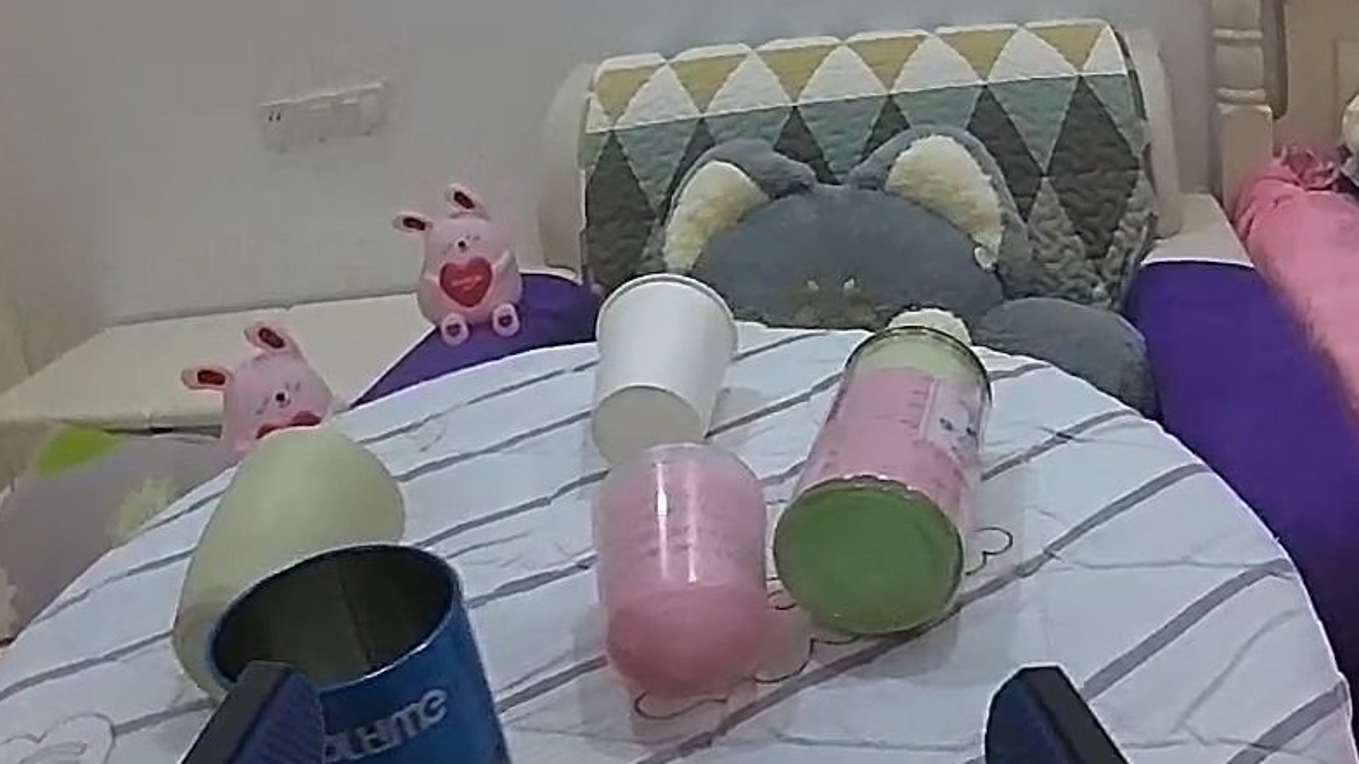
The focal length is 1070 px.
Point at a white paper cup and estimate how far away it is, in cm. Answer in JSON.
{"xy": [656, 357], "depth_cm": 49.2}
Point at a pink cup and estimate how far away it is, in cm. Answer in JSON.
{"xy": [686, 582], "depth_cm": 33.2}
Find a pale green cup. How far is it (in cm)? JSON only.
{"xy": [286, 525], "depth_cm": 38.4}
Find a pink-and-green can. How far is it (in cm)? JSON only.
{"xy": [882, 498], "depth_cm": 34.0}
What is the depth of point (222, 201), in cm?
166.3
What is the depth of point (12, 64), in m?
1.655
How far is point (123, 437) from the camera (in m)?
1.358
